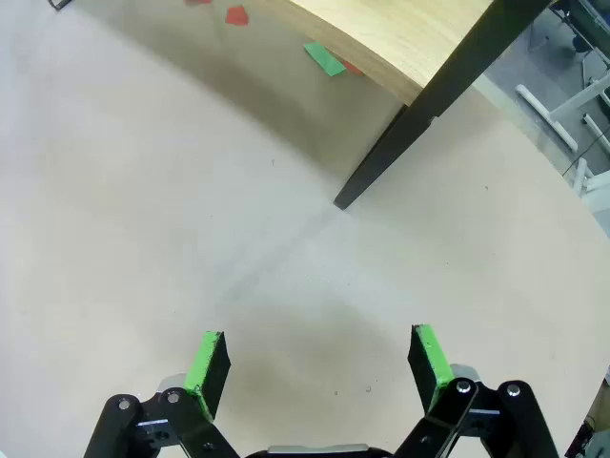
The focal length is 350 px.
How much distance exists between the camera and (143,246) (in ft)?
0.804

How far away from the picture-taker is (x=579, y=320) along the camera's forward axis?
11.34 inches

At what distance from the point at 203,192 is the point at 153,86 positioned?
0.114 metres

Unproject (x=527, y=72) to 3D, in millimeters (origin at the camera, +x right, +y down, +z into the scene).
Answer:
(1199, -896, 1427)

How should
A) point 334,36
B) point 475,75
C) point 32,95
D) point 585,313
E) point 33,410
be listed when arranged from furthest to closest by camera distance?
1. point 585,313
2. point 32,95
3. point 33,410
4. point 334,36
5. point 475,75

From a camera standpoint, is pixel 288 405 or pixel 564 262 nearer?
pixel 288 405

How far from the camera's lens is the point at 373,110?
0.287m

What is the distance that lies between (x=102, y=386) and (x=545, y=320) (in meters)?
0.411

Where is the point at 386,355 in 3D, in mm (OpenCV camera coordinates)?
(64, 92, 257)

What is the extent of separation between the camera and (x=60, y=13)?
0.862 ft

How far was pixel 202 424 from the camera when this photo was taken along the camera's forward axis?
81 mm

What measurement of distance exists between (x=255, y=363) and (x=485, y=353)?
200 millimetres

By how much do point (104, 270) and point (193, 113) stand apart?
148 millimetres

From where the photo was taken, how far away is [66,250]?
0.771ft

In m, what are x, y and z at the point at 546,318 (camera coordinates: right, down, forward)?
(0.244, 0.080, 0.282)

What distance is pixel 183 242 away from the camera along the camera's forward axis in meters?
0.250

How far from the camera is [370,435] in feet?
0.805

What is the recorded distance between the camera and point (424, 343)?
0.384 feet

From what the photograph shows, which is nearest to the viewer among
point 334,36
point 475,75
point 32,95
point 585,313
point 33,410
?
point 475,75

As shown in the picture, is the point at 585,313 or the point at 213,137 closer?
the point at 213,137

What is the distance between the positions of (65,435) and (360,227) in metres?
0.317

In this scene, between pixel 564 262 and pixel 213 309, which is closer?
pixel 213 309

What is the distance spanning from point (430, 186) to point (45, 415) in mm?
400
